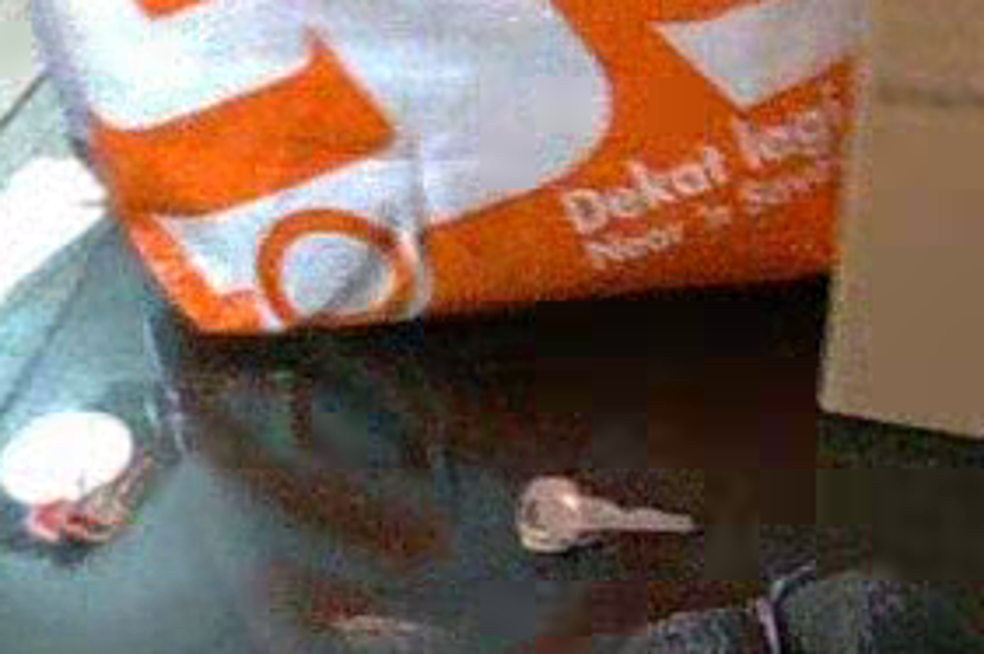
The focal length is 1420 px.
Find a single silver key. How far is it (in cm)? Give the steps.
Location: (600, 515)
Endpoints: (516, 515), (688, 515)
Span in the image = 688 − 516 = 172 px
Physical span ≈ 5.4 cm
Depth = focal length × physical span / span in the image = 1420 × 5.4 / 172 = 44.6 cm
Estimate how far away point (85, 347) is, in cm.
52.5
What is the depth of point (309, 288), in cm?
49.9
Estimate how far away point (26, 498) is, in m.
0.47
